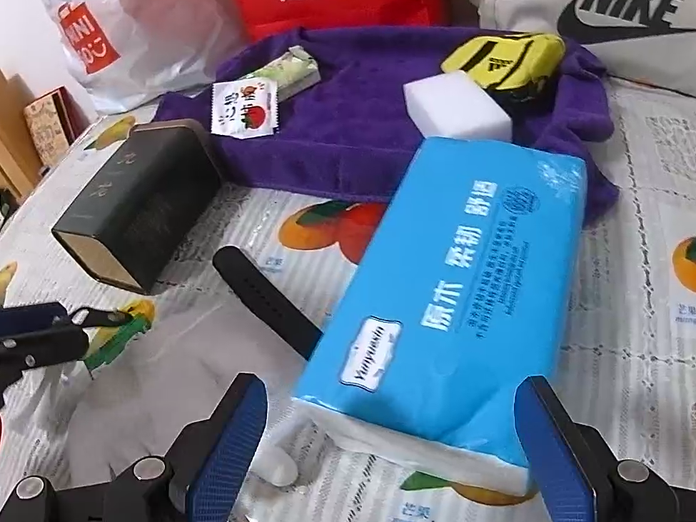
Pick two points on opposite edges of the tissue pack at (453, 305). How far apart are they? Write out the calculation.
Real size: about 8.4 cm
Edge pixels: (351, 282), (562, 330)
Size in the image = sqrt((562 - 351)^2 + (330 - 282)^2) = 216 px
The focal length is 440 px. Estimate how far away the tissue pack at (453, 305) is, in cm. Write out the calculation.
Distance from the camera = focal length * real size / size in the image = 440 * 8.4 / 216 = 17.1 cm
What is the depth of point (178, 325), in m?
0.23
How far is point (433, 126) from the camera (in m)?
0.28
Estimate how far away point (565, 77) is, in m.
0.29
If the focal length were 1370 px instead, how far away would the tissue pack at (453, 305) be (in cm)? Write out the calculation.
Distance from the camera = focal length * real size / size in the image = 1370 * 8.4 / 216 = 53.3 cm
